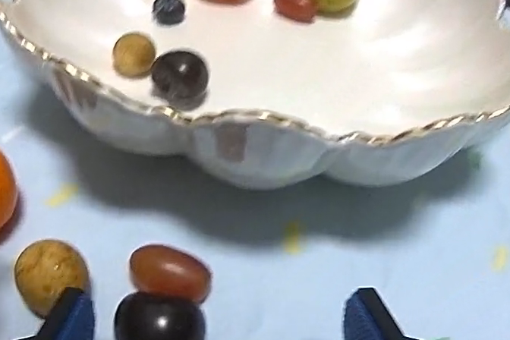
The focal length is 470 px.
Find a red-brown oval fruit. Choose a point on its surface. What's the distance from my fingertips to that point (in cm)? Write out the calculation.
Where the fingertips would meet: at (222, 296), depth ≈ 12.9 cm
Red-brown oval fruit: at (163, 269), depth ≈ 15.3 cm
Ahead = object depth - fingertip depth = 15.3 - 12.9 = 2.4 cm
Right of the fingertips ≈ -1.9 cm
Down from the fingertips ≈ -0.2 cm
Straight-line distance = √(ahead² + right² + down²) = √(2.4² + (-1.9)² + (-0.2)²) = 3.1 cm
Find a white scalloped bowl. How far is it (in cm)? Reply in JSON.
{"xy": [369, 95], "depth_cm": 24.6}
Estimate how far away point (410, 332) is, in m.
0.15
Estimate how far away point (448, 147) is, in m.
0.14
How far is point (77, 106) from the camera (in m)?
0.15
